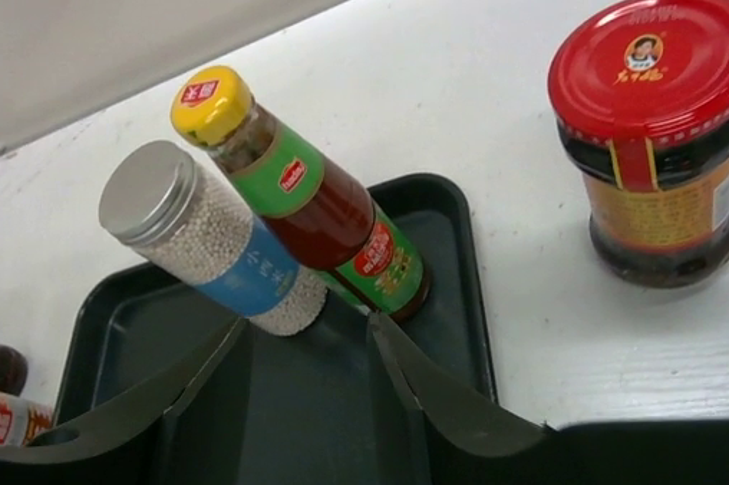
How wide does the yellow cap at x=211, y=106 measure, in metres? Approx. 0.031 metres
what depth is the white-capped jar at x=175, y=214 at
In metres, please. Approx. 0.280 metres
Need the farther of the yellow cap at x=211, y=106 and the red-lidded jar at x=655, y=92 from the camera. The yellow cap
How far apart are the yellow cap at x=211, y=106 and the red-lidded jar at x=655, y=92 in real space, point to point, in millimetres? Approx. 156 millimetres
